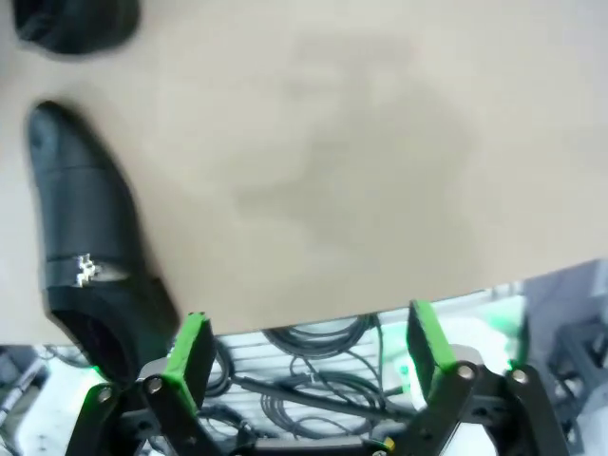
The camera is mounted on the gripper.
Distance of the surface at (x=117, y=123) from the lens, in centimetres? approximately 24.8 centimetres
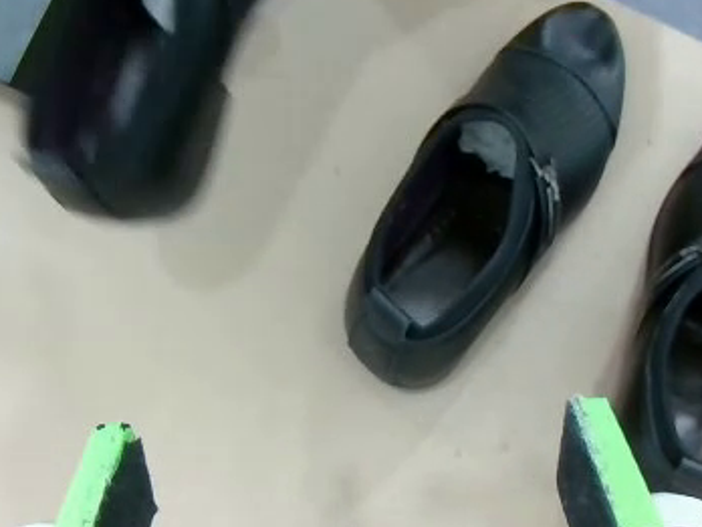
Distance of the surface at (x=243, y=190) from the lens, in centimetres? approximately 45.5 centimetres
